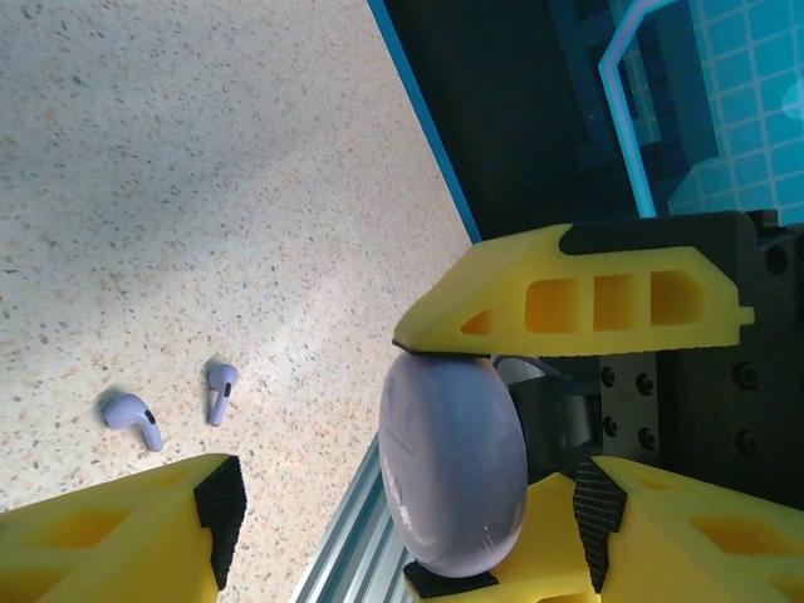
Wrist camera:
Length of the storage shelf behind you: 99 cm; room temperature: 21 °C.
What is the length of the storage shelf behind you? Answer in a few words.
99 cm

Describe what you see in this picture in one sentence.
Yellow gripper fingers hold a glossy, pale lilac rounded case above a speckled surface where two matching earbuds lie, with a dark and bright blue patterned area at the upper right.

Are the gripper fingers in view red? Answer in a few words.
No, they are yellow.

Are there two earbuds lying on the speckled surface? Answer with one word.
Yes

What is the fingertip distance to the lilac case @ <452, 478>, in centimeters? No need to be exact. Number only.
1

